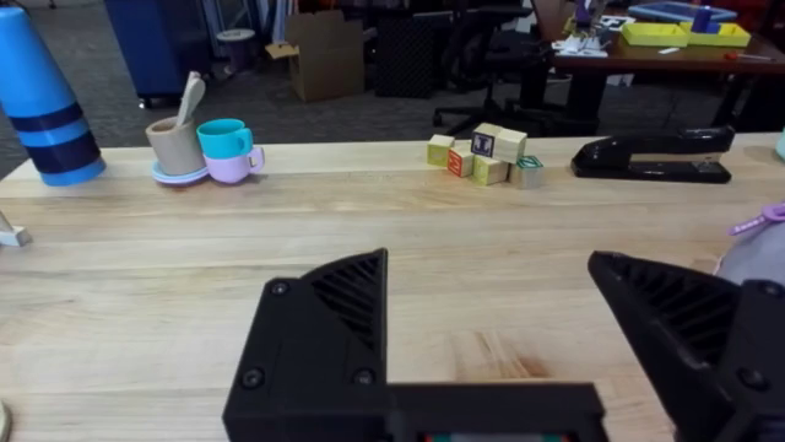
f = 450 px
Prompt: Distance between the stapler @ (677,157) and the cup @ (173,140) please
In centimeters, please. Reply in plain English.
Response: Somewhere around 61.6 centimeters.

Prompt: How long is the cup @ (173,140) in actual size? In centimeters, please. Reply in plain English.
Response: Around 7.7 centimeters, longest side.

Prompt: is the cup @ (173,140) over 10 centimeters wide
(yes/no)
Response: no

